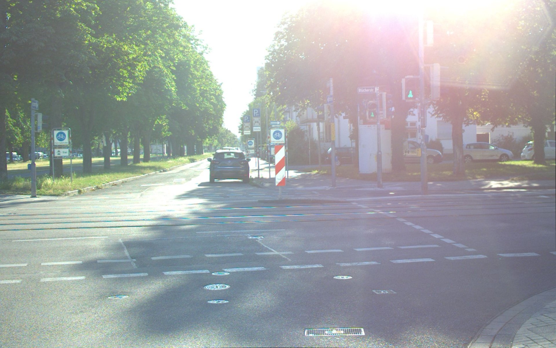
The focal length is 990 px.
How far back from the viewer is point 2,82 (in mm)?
35866

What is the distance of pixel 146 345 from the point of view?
7.83 meters

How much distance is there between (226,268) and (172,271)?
0.68 m

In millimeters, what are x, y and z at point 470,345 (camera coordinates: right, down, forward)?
(1499, 1341, 7662)

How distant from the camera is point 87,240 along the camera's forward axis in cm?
1561

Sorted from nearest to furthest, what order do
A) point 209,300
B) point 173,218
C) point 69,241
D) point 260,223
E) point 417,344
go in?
point 417,344
point 209,300
point 69,241
point 260,223
point 173,218

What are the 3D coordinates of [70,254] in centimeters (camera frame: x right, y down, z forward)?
(-288, 116, 1390)

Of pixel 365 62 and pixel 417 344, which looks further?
pixel 365 62

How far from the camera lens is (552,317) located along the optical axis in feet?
28.2

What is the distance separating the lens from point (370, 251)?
538 inches

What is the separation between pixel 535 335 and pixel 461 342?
60cm

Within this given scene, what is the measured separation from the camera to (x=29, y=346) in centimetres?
777

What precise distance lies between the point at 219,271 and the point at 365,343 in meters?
4.37

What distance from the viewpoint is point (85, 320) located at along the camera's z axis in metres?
9.00

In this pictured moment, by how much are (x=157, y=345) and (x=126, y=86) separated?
47.8 metres

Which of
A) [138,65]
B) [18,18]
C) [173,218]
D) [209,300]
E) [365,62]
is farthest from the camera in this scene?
[138,65]

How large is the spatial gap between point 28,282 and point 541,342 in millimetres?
6166

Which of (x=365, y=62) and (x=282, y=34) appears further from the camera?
(x=282, y=34)

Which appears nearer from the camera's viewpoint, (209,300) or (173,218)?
(209,300)

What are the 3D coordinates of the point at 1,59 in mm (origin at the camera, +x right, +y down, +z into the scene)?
(-9768, -3934, 35333)

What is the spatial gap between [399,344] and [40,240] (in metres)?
9.18

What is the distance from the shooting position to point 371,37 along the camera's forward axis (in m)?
37.3

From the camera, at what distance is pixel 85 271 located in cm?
1197
